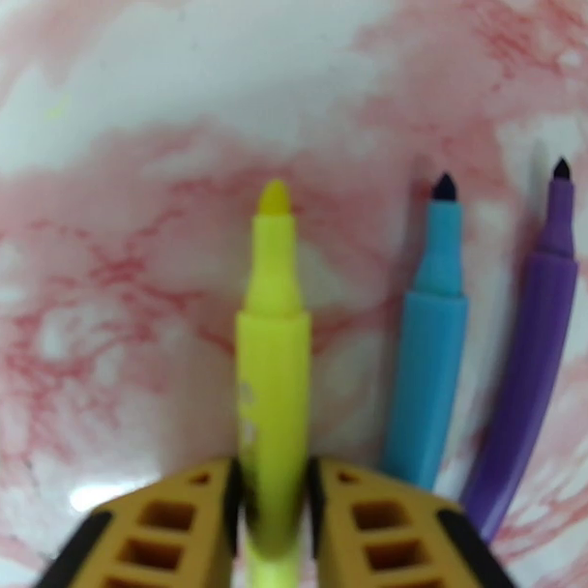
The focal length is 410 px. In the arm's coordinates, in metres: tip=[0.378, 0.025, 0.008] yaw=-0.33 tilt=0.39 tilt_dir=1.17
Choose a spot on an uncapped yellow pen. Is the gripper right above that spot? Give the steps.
Uncapped yellow pen: at (272, 329)
Going straight down, the gripper lands at: (287, 480)
Offset right in the image ≈ -0.004 m
Offset up in the image ≈ 0.041 m
Image right, in the arm's axes = (cos(yaw), sin(yaw)) = (cos(-0.33), sin(-0.33)) = (0.946, -0.324)
Image up, in the arm's axes = (-sin(yaw), cos(yaw)) = (0.324, 0.946)
Move = offset right × image right + offset up × image up = -0.004 × (0.946, -0.324) + 0.041 × (0.324, 0.946) = (0.010, 0.040) m
Goal = tip + move = (0.378, 0.025) + (0.010, 0.040) = (0.388, 0.065) m
Distance to move = √(0.010² + 0.040²) = 0.041 m
Lined up (within 0.02 m)? 0.041 ≥ 0.02, so no
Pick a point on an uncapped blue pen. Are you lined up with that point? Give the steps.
Uncapped blue pen: at (429, 358)
Going straight down, the gripper lands at: (287, 480)
Offset right in the image ≈ 0.029 m
Offset up in the image ≈ 0.033 m
Image right, in the arm's axes = (cos(yaw), sin(yaw)) = (cos(-0.33), sin(-0.33)) = (0.946, -0.324)
Image up, in the arm's axes = (-sin(yaw), cos(yaw)) = (0.324, 0.946)
Move = offset right × image right + offset up × image up = 0.029 × (0.946, -0.324) + 0.033 × (0.324, 0.946) = (0.038, 0.022) m
Goal = tip + move = (0.378, 0.025) + (0.038, 0.022) = (0.416, 0.047) m
Distance to move = √(0.038² + 0.022²) = 0.044 m
Lined up (within 0.02 m)? 0.044 ≥ 0.02, so no
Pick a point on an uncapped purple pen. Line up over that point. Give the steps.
Uncapped purple pen: at (531, 358)
Going straight down, the gripper lands at: (287, 480)
Offset right in the image ≈ 0.060 m
Offset up in the image ≈ 0.030 m
Image right, in the arm's axes = (cos(yaw), sin(yaw)) = (cos(-0.33), sin(-0.33)) = (0.946, -0.324)
Image up, in the arm's axes = (-sin(yaw), cos(yaw)) = (0.324, 0.946)
Move = offset right × image right + offset up × image up = 0.060 × (0.946, -0.324) + 0.030 × (0.324, 0.946) = (0.066, 0.009) m
Goal = tip + move = (0.378, 0.025) + (0.066, 0.009) = (0.444, 0.034) m
Distance to move = √(0.066² + 0.009²) = 0.067 m
Lined up before the move (within 0.02 m)? 0.067 ≥ 0.02, so no
